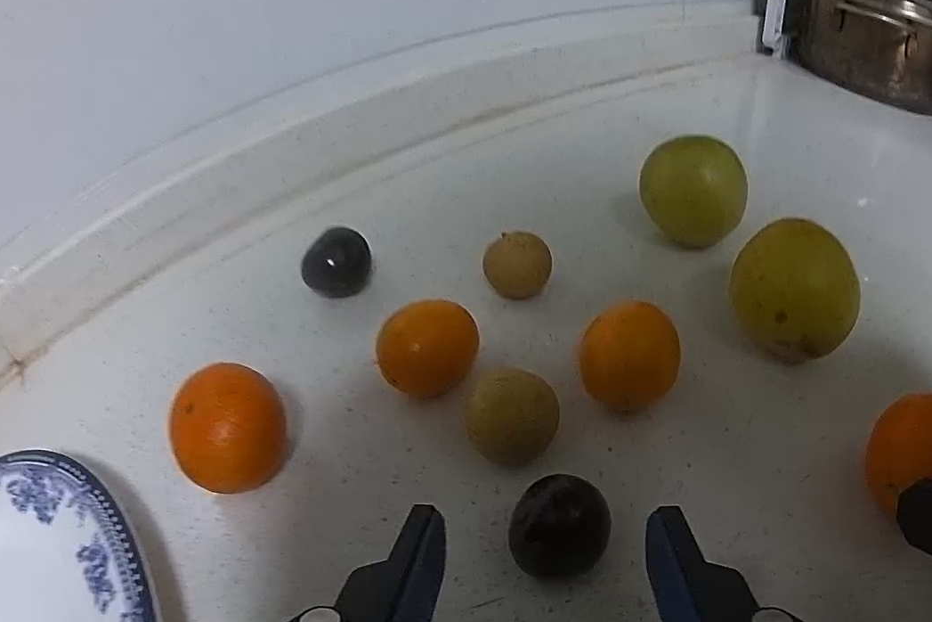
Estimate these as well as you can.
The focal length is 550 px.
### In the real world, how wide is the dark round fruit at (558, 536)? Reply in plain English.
I'd put it at 2.5 centimetres.

